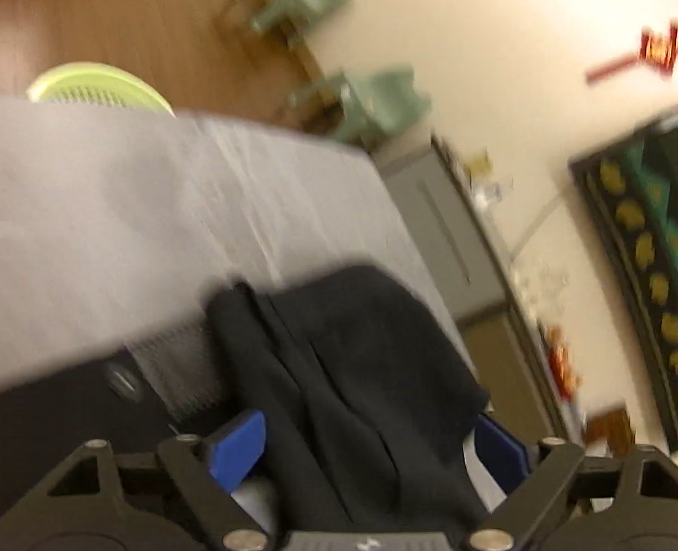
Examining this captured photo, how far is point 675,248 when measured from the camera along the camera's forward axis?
3.747 ft

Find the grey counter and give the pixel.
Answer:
(89, 213)

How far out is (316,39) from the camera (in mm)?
1835

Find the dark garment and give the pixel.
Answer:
(367, 352)

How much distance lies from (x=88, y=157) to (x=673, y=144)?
5.636 ft

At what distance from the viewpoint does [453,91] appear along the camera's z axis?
5.156ft

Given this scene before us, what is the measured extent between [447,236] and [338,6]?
1.346 meters

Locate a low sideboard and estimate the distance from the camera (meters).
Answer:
(454,245), 1.322 meters

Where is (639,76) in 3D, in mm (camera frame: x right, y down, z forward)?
(1189, -866, 1193)

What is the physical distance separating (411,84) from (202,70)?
856 mm

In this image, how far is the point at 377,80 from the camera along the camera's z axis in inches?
63.77

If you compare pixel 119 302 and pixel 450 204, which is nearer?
pixel 119 302

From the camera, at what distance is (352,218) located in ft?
1.482

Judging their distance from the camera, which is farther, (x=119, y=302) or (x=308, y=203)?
(x=308, y=203)

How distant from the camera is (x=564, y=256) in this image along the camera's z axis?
4.705 ft

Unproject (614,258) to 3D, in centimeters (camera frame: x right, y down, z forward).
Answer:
(101.6, -8.8, 127.9)

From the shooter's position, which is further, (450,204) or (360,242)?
(450,204)

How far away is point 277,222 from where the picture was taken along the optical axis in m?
0.326

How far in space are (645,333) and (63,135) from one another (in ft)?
5.592

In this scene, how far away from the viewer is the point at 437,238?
4.429 feet
